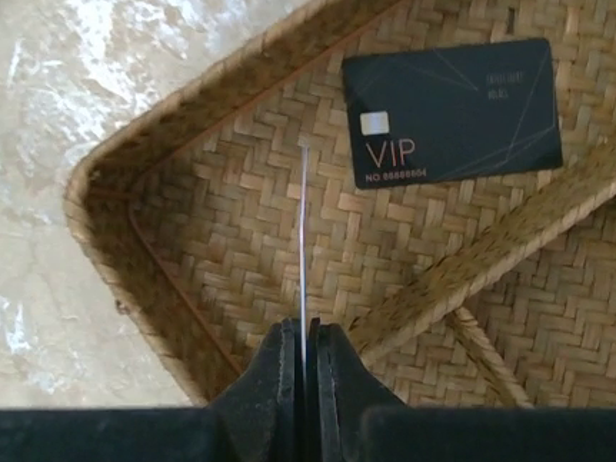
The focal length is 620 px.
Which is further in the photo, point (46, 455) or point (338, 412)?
point (338, 412)

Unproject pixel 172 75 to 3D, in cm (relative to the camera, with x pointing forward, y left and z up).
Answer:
(25.4, 5.6, 6.5)

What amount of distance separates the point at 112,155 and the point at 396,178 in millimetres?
113

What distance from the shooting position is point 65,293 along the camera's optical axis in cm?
25.9

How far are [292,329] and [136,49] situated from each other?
0.564 feet

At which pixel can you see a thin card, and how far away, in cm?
(302, 220), 25.2 cm

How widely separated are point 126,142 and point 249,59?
47 millimetres

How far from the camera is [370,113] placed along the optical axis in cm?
25.0

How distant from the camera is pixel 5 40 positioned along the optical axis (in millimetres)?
254

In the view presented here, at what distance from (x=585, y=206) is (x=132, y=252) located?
16.0cm

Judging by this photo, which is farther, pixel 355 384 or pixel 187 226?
pixel 187 226

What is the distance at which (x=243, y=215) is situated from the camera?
254 mm

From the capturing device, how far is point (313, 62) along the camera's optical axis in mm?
248

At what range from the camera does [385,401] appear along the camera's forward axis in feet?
0.298

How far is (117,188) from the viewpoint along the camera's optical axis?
9.05 inches

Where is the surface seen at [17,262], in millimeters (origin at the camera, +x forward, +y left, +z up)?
(259, 120, -13)

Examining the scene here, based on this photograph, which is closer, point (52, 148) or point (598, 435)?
point (598, 435)

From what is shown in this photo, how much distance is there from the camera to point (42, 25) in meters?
0.254
